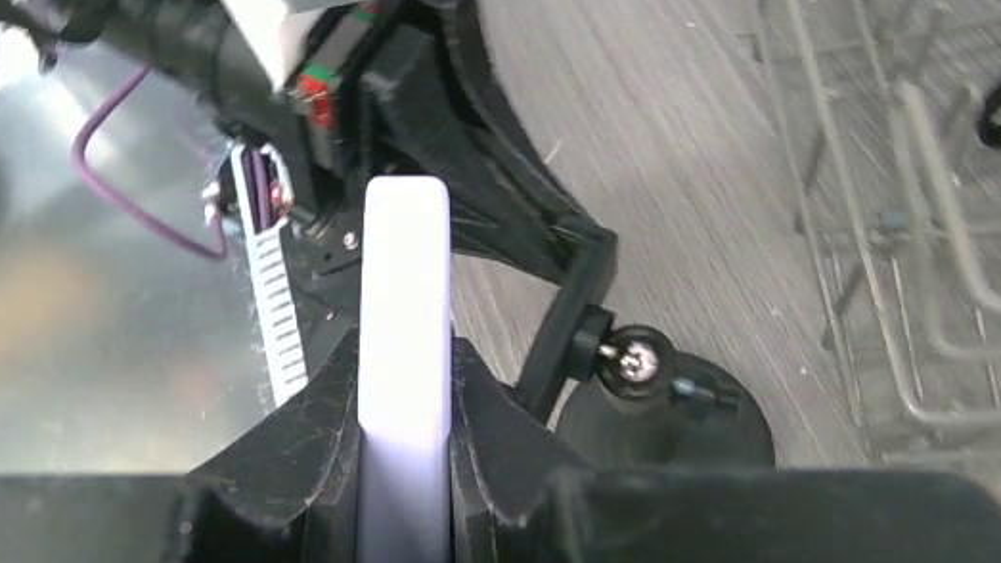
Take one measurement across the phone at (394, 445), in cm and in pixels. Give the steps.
Real span ≈ 1.1 cm
Endpoints: (360, 445), (448, 445)
Apparent span = 448 − 360 = 88 px
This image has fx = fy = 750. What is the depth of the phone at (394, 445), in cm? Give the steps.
Distance from the camera = focal length × real span / apparent span = 750 × 1.1 / 88 = 9.4 cm
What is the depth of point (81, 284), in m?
0.601
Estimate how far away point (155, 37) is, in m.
0.244
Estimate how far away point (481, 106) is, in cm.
24.2
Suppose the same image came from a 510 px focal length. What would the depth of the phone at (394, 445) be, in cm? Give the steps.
Distance from the camera = focal length × real span / apparent span = 510 × 1.1 / 88 = 6.4 cm
